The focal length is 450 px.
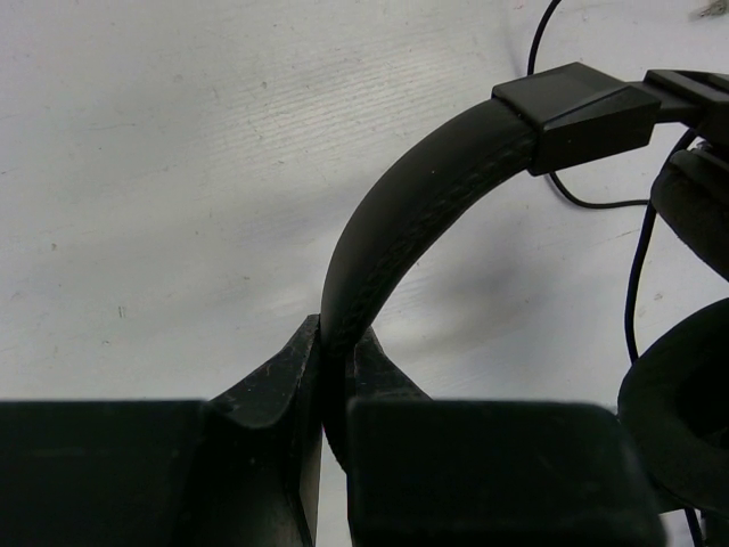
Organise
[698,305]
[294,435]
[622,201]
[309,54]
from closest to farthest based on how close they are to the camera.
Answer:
[294,435], [309,54], [622,201], [698,305]

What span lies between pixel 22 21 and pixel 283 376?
0.718ft

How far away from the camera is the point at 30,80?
205 millimetres

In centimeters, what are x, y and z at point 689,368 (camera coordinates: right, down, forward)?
(11.5, 3.1, 15.2)

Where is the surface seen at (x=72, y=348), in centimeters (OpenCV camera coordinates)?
(-15.0, 3.7, 23.4)

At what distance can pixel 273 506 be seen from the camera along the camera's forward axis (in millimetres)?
63

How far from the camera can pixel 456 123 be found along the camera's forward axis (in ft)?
0.318

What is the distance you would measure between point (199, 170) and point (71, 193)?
63 millimetres

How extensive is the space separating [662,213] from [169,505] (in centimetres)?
13.2

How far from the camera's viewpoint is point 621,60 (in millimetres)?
254

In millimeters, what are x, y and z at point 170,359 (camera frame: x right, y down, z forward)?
(-102, 45, 245)

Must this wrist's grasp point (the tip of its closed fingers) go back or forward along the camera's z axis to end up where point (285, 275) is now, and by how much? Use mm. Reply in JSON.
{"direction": "forward", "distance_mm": 97}

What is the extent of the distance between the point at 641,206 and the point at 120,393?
329 millimetres

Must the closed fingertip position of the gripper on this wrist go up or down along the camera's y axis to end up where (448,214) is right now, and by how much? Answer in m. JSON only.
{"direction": "up", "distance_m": 0.030}

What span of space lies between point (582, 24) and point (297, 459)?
10.93 inches

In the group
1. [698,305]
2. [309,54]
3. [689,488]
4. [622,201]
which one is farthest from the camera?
[698,305]

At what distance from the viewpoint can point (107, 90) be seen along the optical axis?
211 mm

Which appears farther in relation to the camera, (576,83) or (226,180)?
(226,180)

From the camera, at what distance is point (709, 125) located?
9.0 cm

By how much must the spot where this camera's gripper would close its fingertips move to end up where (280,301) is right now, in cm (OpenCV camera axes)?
(-3.7, -0.4, 10.0)

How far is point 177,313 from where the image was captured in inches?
9.46

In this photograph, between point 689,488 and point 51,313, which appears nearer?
point 689,488

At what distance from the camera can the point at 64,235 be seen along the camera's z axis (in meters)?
0.222

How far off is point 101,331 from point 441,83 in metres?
0.224

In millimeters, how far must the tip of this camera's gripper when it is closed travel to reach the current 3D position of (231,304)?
114

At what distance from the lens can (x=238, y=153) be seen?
22.8 cm

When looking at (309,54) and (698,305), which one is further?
(698,305)
